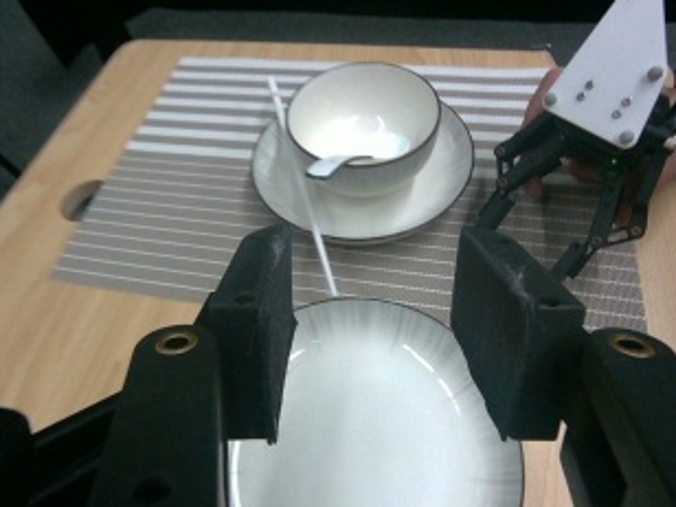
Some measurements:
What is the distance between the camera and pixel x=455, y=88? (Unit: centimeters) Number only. 46.8
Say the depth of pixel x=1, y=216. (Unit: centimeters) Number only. 43.5
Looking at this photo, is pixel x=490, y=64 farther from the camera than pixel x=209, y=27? Nope
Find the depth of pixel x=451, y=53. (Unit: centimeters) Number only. 49.9
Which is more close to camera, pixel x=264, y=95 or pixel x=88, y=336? pixel x=88, y=336
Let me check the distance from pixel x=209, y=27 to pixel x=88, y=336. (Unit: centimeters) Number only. 141.1
